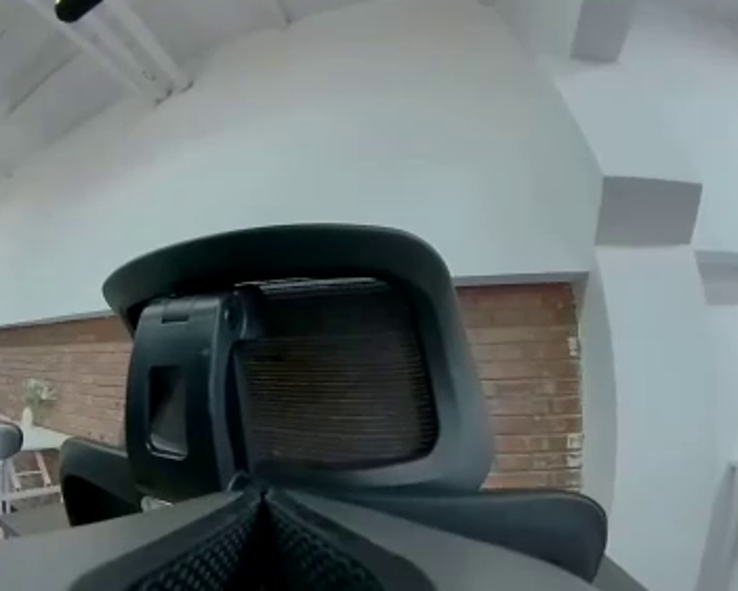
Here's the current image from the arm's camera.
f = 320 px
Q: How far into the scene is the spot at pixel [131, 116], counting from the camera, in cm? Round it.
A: ~147 cm
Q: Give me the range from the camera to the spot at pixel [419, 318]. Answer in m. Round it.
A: ~0.19 m
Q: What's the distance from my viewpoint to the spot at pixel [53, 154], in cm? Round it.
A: ~157 cm
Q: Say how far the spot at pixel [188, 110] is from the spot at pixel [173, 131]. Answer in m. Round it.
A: ~0.14 m
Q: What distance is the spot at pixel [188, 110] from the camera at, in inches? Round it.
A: ~54 in
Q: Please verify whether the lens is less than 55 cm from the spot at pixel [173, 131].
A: Nope
